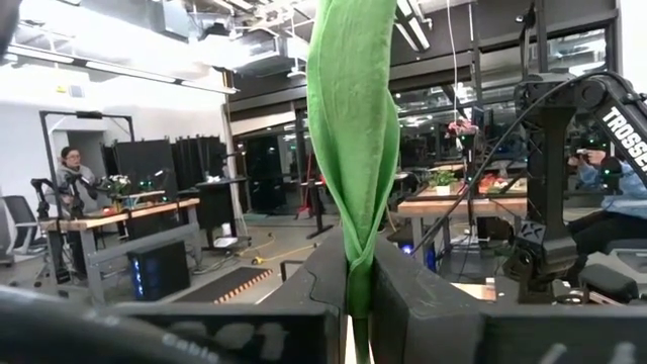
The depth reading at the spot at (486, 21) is 4.15 meters.
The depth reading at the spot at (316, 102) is 0.08 meters.
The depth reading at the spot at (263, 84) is 5.37 meters.
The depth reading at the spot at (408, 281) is 0.07 meters.
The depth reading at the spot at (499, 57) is 4.19 meters.
